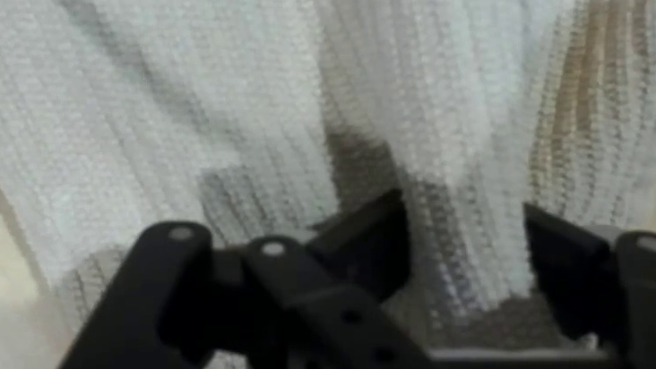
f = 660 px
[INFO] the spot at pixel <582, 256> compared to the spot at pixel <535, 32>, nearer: the spot at pixel <582, 256>
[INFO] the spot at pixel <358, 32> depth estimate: 6 inches
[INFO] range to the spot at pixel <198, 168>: 6 inches
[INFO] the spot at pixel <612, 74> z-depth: 6 inches
